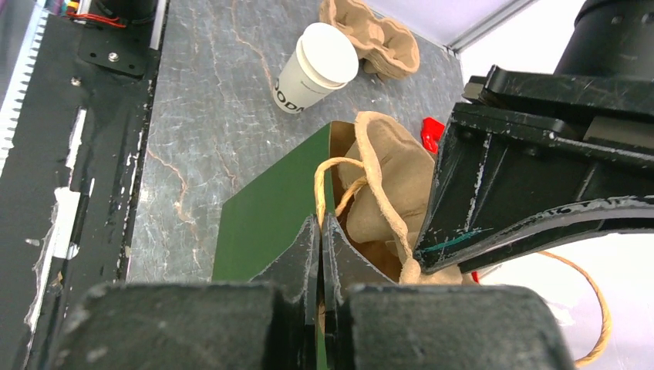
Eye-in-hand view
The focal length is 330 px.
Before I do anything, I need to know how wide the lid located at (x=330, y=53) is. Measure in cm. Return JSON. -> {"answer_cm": 9}
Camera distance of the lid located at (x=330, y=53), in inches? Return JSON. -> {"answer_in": 17}
